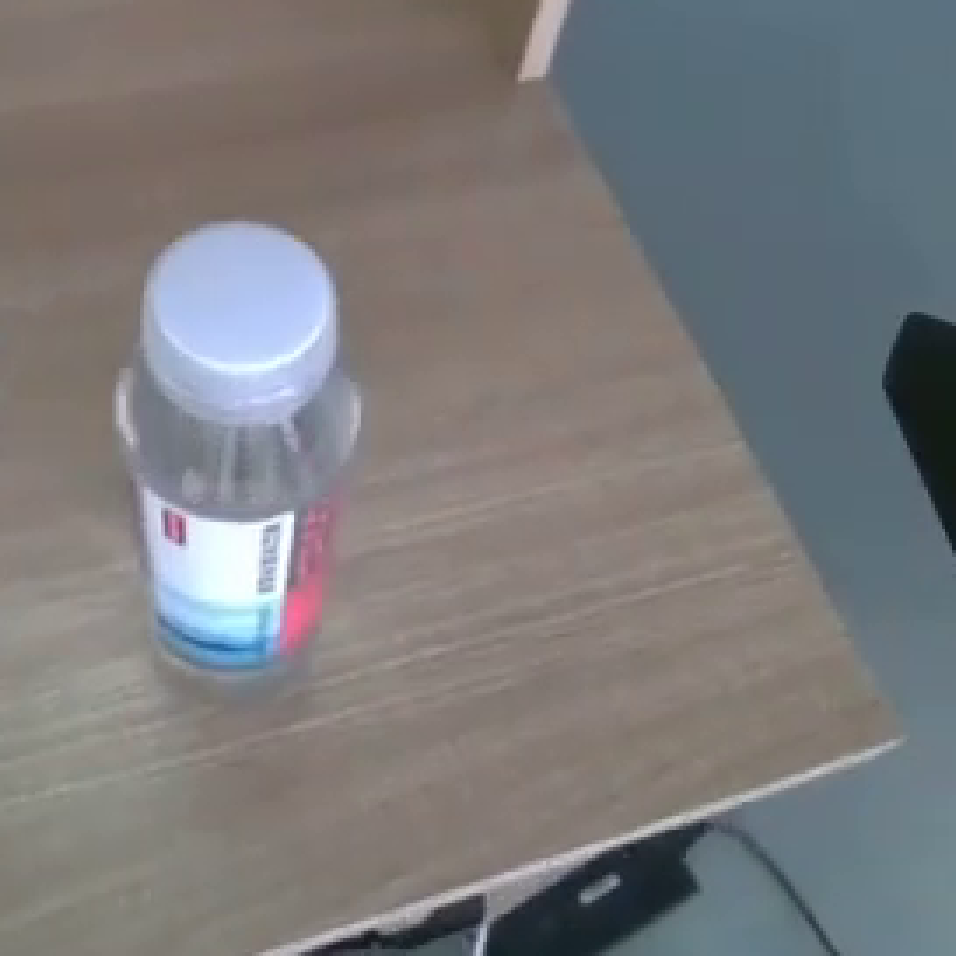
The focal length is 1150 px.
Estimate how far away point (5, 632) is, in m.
0.393
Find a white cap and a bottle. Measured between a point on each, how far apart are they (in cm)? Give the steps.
White cap: pixel (236, 302), depth ~ 22.9 cm
Bottle: pixel (236, 393), depth ~ 22.8 cm
Gap in the image plane ~ 1.8 cm
Depth gap = 22.9 - 22.8 = 0.1 cm
Straight-line distance = sqrt(gap in the image plane**2 + depth gap**2) = sqrt(1.8**2 + 0.1**2) = 1.8 cm
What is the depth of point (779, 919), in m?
1.146
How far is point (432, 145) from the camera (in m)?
0.528
